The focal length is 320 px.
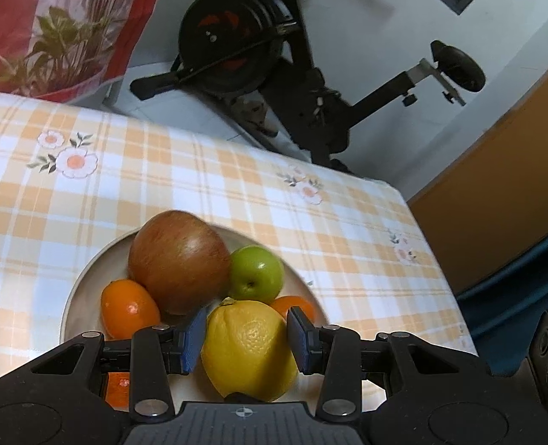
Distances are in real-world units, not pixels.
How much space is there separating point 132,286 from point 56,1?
60.4 cm

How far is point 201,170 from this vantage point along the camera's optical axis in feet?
1.027

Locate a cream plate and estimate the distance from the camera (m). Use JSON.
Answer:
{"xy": [81, 291], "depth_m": 0.157}

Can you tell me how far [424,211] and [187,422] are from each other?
33.13 inches

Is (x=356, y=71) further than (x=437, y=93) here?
Yes

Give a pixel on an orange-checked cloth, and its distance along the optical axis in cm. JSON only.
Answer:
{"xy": [17, 205], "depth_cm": 18.0}

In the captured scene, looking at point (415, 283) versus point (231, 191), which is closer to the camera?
point (231, 191)

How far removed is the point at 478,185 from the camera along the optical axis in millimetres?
674

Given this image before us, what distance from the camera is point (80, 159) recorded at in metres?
0.237

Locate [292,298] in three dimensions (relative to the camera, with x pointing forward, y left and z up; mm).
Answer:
(231, -14, -56)

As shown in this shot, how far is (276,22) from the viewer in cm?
96.5

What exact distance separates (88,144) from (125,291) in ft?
0.544

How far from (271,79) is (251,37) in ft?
0.601

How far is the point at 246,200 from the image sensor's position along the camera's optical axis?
0.323 m

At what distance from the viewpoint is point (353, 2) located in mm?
1058

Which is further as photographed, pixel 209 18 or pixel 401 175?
pixel 401 175

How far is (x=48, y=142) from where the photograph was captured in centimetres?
22.6

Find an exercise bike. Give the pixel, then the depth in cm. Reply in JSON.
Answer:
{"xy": [294, 56], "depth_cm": 102.8}

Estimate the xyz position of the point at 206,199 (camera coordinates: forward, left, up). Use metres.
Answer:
(0.294, 0.063, 0.022)

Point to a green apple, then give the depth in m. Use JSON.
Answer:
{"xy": [255, 272], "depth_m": 0.214}

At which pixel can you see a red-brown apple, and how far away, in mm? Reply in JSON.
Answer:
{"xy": [179, 265], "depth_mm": 173}

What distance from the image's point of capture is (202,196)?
11.53 inches

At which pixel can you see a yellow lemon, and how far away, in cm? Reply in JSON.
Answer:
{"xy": [252, 351], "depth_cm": 14.2}
